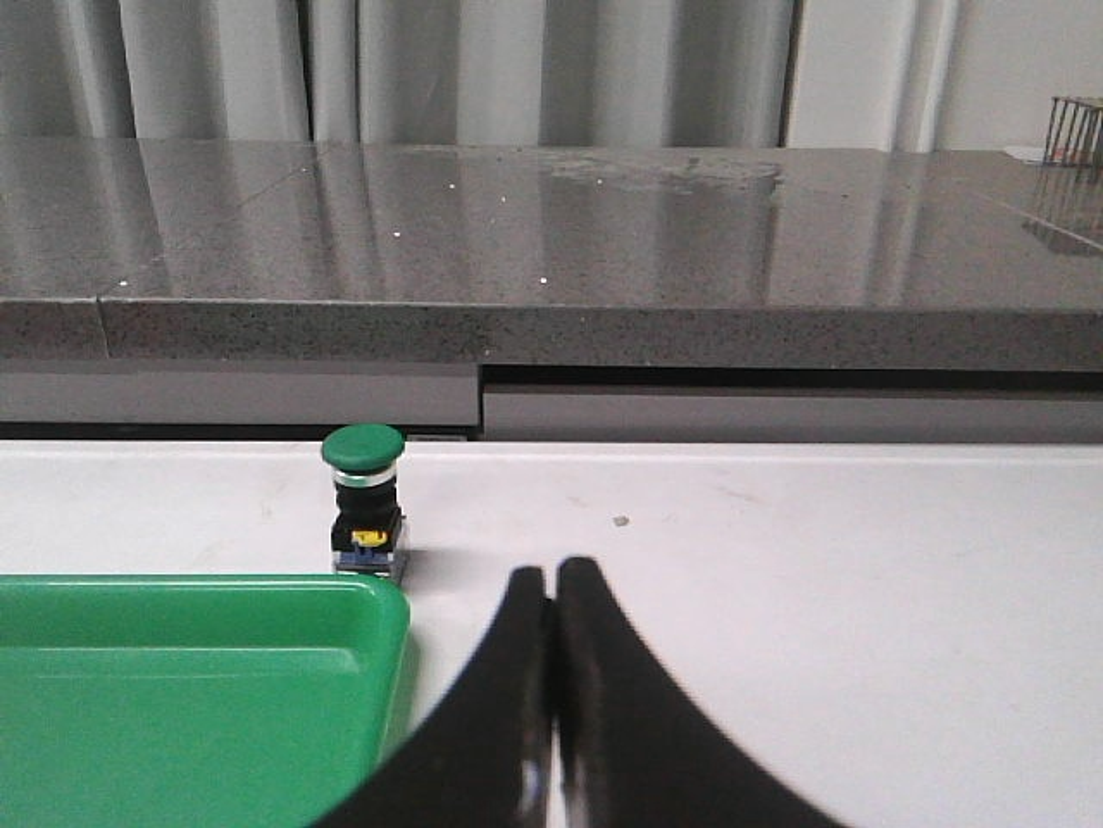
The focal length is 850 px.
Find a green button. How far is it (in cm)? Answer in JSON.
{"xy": [354, 449], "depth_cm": 39.4}
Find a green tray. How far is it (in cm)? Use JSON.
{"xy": [169, 699], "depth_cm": 35.7}
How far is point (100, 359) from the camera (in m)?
0.531
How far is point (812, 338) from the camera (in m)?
0.521
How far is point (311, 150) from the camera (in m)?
1.009
